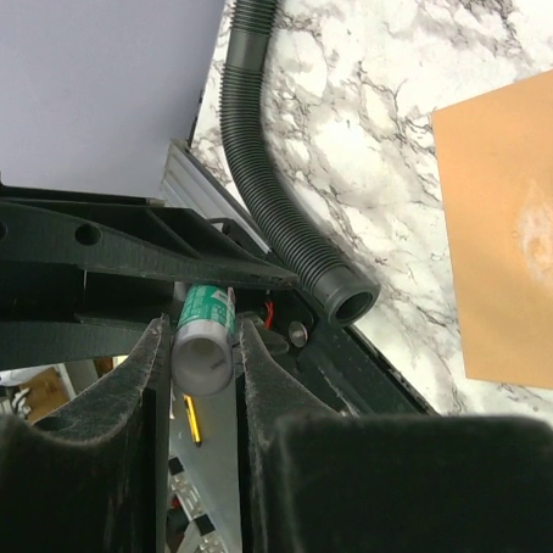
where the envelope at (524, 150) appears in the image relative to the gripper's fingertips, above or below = above
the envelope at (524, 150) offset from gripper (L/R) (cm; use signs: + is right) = 21.5
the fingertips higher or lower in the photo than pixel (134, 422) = higher
